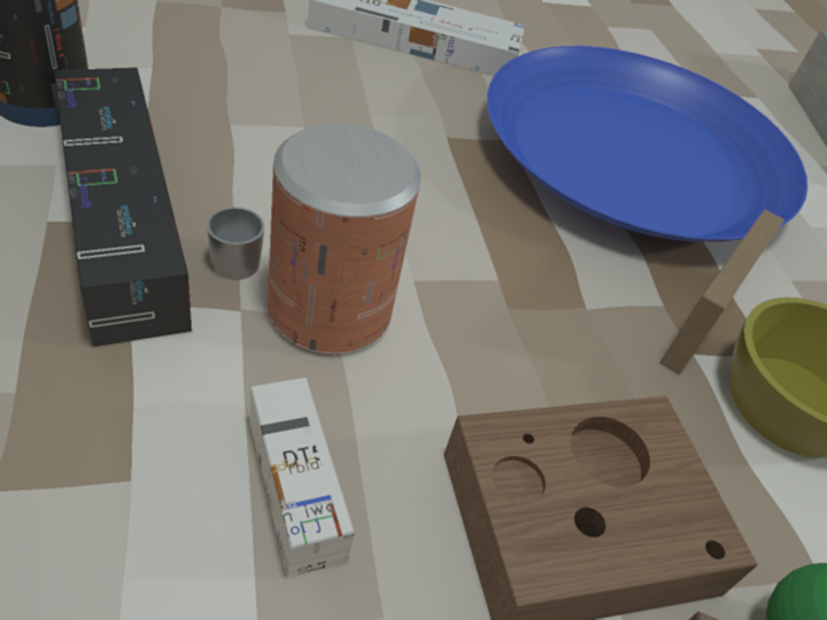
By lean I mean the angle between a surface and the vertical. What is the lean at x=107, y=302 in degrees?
0
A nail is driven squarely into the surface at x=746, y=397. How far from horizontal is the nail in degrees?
18
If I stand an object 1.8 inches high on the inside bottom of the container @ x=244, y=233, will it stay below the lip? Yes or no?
No
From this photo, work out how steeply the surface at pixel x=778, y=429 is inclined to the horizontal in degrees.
72
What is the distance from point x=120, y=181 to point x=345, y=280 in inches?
6.0
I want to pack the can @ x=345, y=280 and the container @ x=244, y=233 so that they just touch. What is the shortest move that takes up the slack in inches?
0.6
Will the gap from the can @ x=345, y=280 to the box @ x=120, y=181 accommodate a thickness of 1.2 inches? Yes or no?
Yes
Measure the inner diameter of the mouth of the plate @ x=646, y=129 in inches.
10.0
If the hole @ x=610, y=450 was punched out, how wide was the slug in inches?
1.6
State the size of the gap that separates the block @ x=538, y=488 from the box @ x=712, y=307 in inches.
2.2
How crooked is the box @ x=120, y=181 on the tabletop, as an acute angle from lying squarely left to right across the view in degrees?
69
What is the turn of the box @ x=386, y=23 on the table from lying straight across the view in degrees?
11
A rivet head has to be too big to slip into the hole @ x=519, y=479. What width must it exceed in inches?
1.0
